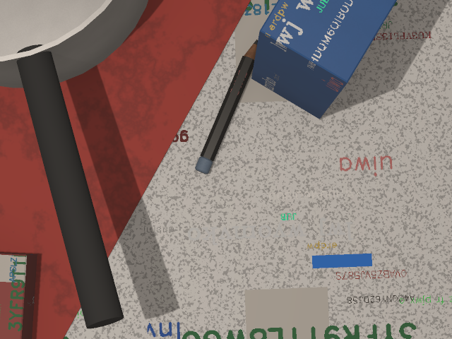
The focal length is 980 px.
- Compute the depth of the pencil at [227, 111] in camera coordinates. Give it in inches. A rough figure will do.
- 27 inches
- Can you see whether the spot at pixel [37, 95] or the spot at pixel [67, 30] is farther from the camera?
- the spot at pixel [67, 30]
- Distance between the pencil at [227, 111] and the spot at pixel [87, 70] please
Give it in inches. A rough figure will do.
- 4 inches
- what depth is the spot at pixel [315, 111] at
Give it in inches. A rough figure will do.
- 27 inches
